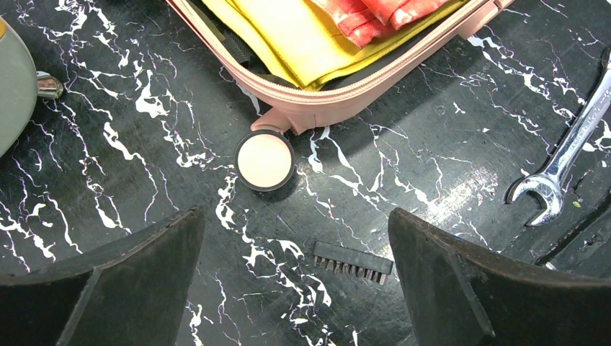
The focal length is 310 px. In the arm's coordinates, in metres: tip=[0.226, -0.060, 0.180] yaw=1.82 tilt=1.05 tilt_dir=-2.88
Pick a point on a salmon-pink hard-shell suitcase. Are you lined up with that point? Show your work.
Salmon-pink hard-shell suitcase: pixel (304, 111)
Going straight down, the gripper lands at: (302, 222)
Error right in the image: about 0.004 m
Error up in the image: about 0.077 m
Image right, in the arm's axes = (cos(yaw), sin(yaw)) = (cos(1.82), sin(1.82)) = (-0.247, 0.969)
Image up, in the arm's axes = (-sin(yaw), cos(yaw)) = (-0.969, -0.247)
Move = error right * image right + error up * image up = 0.004 * (-0.247, 0.969) + 0.077 * (-0.969, -0.247) = (-0.076, -0.015) m
New position = tip + move = (0.226, -0.060) + (-0.076, -0.015) = (0.150, -0.075) m
Length of the move = sqrt((-0.076)^2 + (-0.015)^2) = 0.077 m
Lined up (within 0.02 m)? 0.077 >= 0.02, so no
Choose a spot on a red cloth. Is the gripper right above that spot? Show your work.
Red cloth: pixel (367, 19)
Going straight down, the gripper lands at: (302, 222)
Error right in the image: about 0.059 m
Error up in the image: about 0.172 m
Image right, in the arm's axes = (cos(yaw), sin(yaw)) = (cos(1.82), sin(1.82)) = (-0.247, 0.969)
Image up, in the arm's axes = (-sin(yaw), cos(yaw)) = (-0.969, -0.247)
Move = error right * image right + error up * image up = 0.059 * (-0.247, 0.969) + 0.172 * (-0.969, -0.247) = (-0.181, 0.015) m
New position = tip + move = (0.226, -0.060) + (-0.181, 0.015) = (0.045, -0.045) m
Length of the move = sqrt((-0.181)^2 + 0.015^2) = 0.182 m
Lined up (within 0.02 m)? 0.182 >= 0.02, so no
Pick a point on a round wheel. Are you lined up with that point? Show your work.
Round wheel: pixel (264, 156)
Going straight down, the gripper lands at: (302, 222)
Error right in the image: about -0.032 m
Error up in the image: about 0.054 m
Image right, in the arm's axes = (cos(yaw), sin(yaw)) = (cos(1.82), sin(1.82)) = (-0.247, 0.969)
Image up, in the arm's axes = (-sin(yaw), cos(yaw)) = (-0.969, -0.247)
Move = error right * image right + error up * image up = -0.032 * (-0.247, 0.969) + 0.054 * (-0.969, -0.247) = (-0.044, -0.044) m
New position = tip + move = (0.226, -0.060) + (-0.044, -0.044) = (0.182, -0.104) m
Length of the move = sqrt((-0.044)^2 + (-0.044)^2) = 0.062 m
Lined up (within 0.02 m)? 0.062 >= 0.02, so no
